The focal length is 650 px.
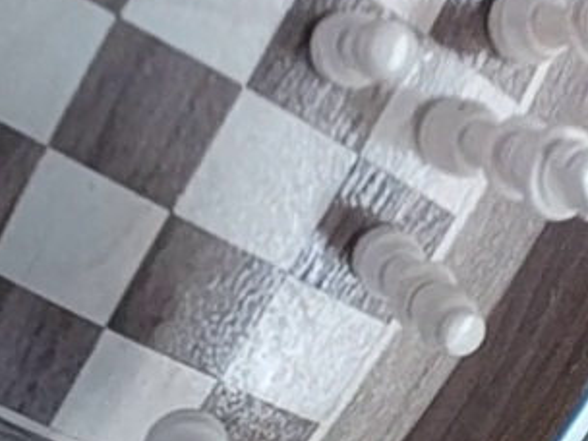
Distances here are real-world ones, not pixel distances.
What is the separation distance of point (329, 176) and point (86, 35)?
0.06m

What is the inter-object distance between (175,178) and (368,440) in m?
0.09

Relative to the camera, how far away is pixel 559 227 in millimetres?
190

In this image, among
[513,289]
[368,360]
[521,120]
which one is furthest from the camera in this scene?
[513,289]

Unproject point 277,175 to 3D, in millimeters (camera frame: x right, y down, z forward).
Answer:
(-4, -10, 139)

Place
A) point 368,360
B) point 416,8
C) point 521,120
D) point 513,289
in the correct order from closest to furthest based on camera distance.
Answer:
point 521,120
point 416,8
point 368,360
point 513,289

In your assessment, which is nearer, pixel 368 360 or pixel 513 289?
pixel 368 360

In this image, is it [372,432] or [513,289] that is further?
[513,289]

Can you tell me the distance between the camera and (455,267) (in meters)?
0.16

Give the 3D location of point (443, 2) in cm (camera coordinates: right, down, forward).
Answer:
(3.5, -4.8, 13.8)

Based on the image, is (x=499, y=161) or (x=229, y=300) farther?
(x=229, y=300)

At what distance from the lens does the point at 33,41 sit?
0.393 ft

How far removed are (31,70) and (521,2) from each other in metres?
0.10

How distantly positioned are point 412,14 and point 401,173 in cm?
3.5

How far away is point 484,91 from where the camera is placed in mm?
146

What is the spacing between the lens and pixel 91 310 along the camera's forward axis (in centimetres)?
13.8

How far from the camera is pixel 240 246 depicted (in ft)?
0.47

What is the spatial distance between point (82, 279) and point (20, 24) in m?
0.06

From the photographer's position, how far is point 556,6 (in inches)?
4.89

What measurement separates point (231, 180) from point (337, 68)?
33 millimetres

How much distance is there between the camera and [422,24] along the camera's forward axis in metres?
0.14

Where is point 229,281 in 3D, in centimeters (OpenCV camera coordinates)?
(-1.4, 1.3, 14.3)

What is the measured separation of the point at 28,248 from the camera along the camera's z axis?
0.13m
